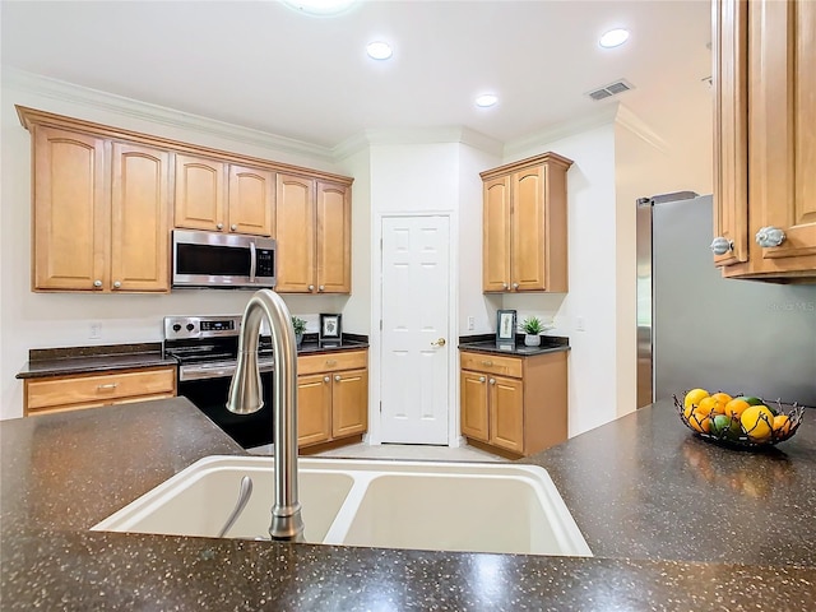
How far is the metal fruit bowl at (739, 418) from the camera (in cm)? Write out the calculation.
Edge pixels: (673, 405), (801, 424)
Physical size: about 34.6 cm
Size in pixels = sqrt((801 - 673)^2 + (424 - 405)^2) = 129 px
Focal length: about 410 px
Distance from the camera = focal length * physical size / size in pixels = 410 * 34.6 / 129 = 110.0 cm
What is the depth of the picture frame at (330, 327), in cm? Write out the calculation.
Edge pixels: (330, 313), (330, 341)
Physical size: about 26.6 cm
Size in pixels = 341 - 313 = 28 px
Distance from the camera = focal length * physical size / size in pixels = 410 * 26.6 / 28 = 389.5 cm
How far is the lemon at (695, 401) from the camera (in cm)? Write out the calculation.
Edge pixels: (685, 413), (708, 391)
Physical size: about 9.4 cm
Size in pixels = sqrt((708 - 685)^2 + (413 - 391)^2) = 32 px
Distance from the camera = focal length * physical size / size in pixels = 410 * 9.4 / 32 = 120.4 cm
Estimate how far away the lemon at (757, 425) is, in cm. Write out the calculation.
Edge pixels: (757, 405), (757, 441)
Physical size: about 9.3 cm
Size in pixels = 441 - 405 = 36 px
Distance from the camera = focal length * physical size / size in pixels = 410 * 9.3 / 36 = 105.9 cm
